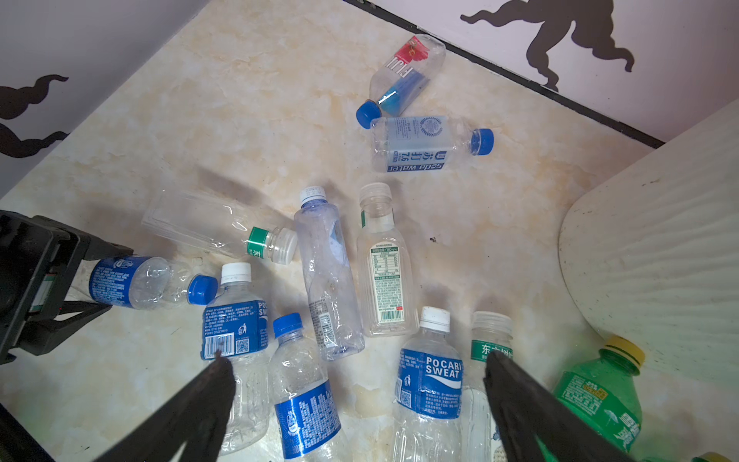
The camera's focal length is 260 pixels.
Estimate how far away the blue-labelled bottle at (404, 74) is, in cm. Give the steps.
Actual span ~ 16.6 cm
Opposite edges: (359, 124), (437, 40)
Span in pixels = sqrt((437 - 359)**2 + (124 - 40)**2) = 115 px
Depth = focal length * actual span / span in pixels = 260 * 16.6 / 115 = 37.5 cm
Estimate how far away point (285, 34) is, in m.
0.447
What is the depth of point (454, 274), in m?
0.327
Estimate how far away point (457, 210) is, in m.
0.353
